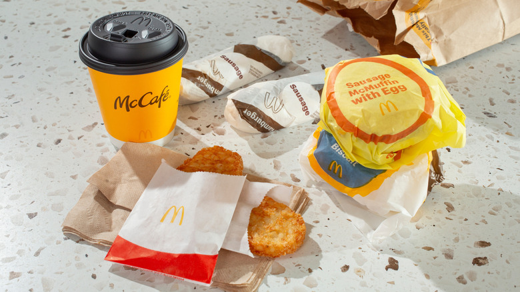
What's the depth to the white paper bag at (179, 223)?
51.4 cm
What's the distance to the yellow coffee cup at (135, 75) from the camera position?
52.3 cm
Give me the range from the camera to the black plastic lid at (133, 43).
51.1 cm
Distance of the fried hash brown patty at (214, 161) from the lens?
56.6 cm
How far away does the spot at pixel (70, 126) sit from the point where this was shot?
62.9 cm
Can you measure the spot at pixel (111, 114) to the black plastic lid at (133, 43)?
8.0 cm
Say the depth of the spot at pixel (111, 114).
56.2 cm
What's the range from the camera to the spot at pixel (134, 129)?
57.6 cm
